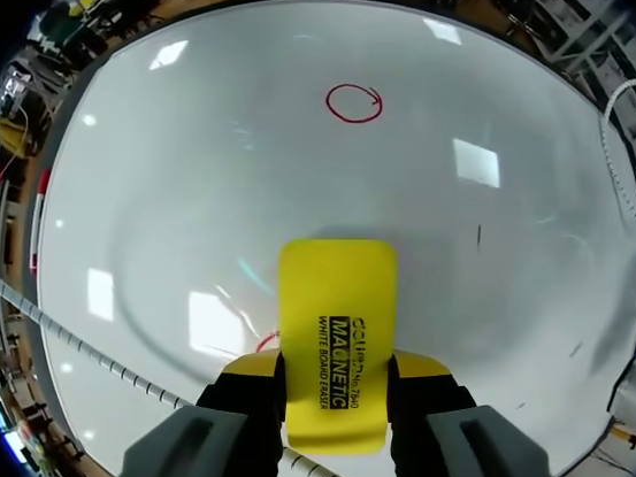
Give the depth of the surface at <367, 204> relative to the camera.
A) 0.127 m
B) 0.068 m
A) 0.127 m
Range to the surface at <258, 271>?
A) 0.245 m
B) 0.478 m
C) 0.933 m
D) 0.125 m
D) 0.125 m
How far apart, point to point, are the surface at <367, 204> and the surface at <411, 115>?
A) 0.069 m
B) 0.032 m
C) 0.015 m
D) 0.150 m
A) 0.069 m
What's the range from the camera to the surface at <220, 161>?
A) 0.077 m
B) 0.135 m
C) 0.416 m
D) 0.237 m
B) 0.135 m
Guess how far the surface at <507, 104> is from the lens.
A) 0.033 m
B) 0.066 m
C) 0.264 m
D) 0.132 m
D) 0.132 m
How far is the surface at <411, 115> from me, looking through this camera?
A) 0.041 m
B) 0.074 m
C) 0.133 m
C) 0.133 m
